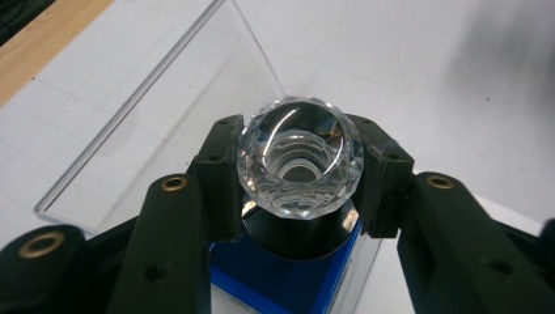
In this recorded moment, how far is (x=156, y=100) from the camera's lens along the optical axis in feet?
0.791

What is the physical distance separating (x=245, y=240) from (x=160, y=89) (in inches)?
6.10

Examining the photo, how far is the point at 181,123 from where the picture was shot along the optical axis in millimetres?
229

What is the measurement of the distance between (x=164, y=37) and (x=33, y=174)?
162mm

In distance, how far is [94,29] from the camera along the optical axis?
284mm

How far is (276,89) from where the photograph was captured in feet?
0.776

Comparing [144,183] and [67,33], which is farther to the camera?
[67,33]

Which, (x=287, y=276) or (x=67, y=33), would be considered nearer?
(x=287, y=276)

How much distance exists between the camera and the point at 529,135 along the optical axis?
0.203m

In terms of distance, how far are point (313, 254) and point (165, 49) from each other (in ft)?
0.798

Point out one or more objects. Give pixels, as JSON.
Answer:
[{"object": "faceted crystal-topped stamp", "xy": [299, 157]}]

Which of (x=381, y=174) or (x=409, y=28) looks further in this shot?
(x=409, y=28)

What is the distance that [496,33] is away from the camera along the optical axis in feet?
0.801

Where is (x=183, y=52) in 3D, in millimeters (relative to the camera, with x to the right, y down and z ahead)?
(-87, -97, 262)

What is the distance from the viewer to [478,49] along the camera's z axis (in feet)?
0.783

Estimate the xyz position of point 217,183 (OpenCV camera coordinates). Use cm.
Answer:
(-1.7, 0.8, 8.2)

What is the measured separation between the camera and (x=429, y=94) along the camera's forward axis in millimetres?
224
